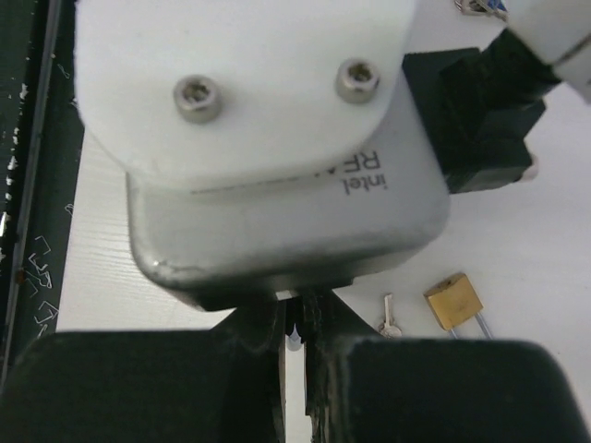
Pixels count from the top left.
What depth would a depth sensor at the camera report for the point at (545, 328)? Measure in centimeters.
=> Approximately 22.8 cm
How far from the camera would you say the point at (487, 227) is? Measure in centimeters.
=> Approximately 23.0 cm
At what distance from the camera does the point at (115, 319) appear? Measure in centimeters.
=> Approximately 23.8 cm
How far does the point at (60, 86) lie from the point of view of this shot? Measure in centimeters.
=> Approximately 25.0 cm
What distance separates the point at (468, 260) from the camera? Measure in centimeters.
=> Approximately 23.0 cm
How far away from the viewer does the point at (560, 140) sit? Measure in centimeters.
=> Approximately 22.8 cm
